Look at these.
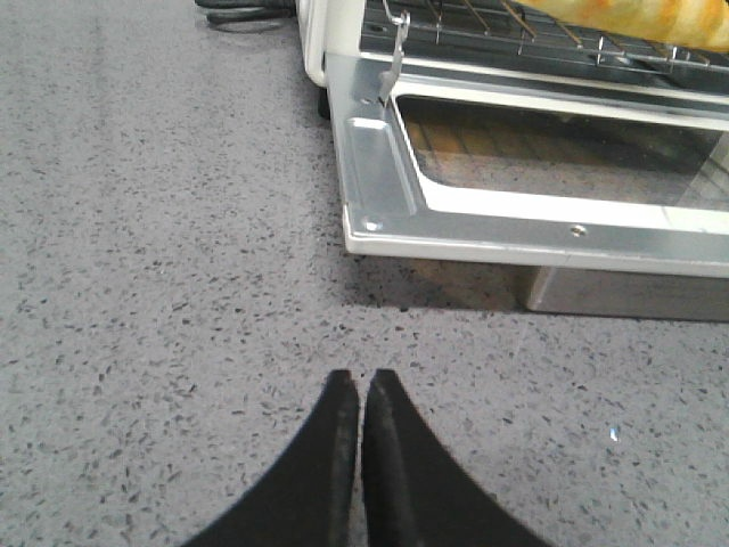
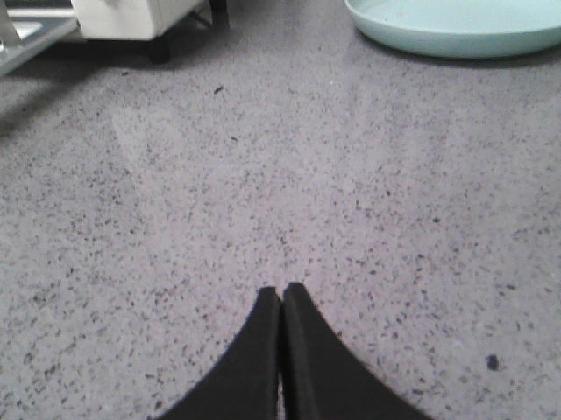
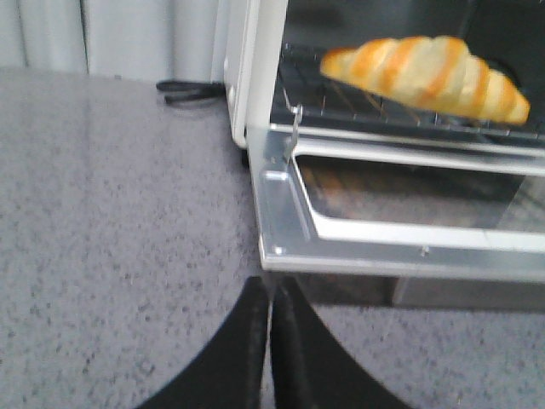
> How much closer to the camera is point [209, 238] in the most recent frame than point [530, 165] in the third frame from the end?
2.0 inches
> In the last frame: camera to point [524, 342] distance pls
8.3 inches
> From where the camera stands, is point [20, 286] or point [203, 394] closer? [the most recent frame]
point [203, 394]
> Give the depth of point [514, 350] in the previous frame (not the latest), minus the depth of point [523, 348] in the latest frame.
-2.5 inches
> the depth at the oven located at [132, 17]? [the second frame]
12.7 inches
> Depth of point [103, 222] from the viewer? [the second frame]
8.3 inches
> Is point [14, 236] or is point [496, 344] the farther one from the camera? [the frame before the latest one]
point [14, 236]
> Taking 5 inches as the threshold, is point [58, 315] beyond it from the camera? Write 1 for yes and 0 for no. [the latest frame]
1
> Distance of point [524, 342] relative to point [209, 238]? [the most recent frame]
7.0 inches
